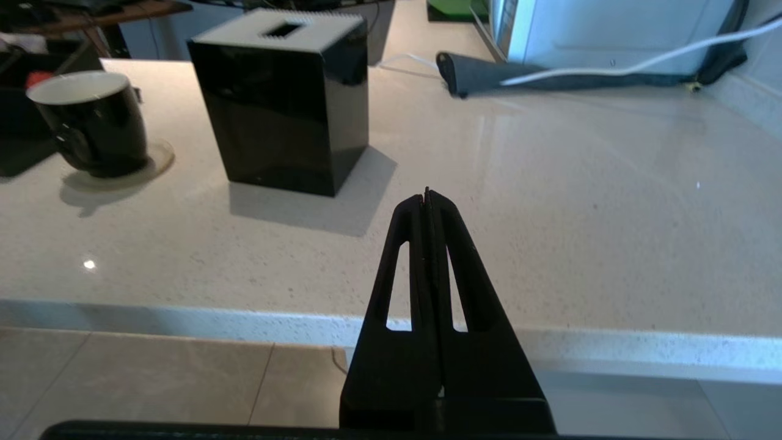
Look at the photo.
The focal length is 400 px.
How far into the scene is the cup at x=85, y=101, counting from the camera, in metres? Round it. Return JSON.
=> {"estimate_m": 0.38}
